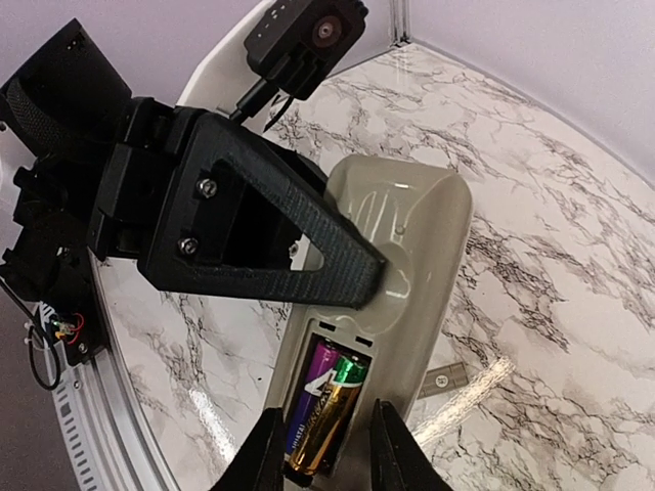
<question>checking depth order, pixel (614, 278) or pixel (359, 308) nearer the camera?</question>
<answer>pixel (359, 308)</answer>
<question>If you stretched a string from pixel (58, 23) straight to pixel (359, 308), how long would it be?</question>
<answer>approx. 54.0 cm</answer>
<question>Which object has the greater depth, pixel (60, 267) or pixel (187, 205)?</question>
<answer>pixel (60, 267)</answer>
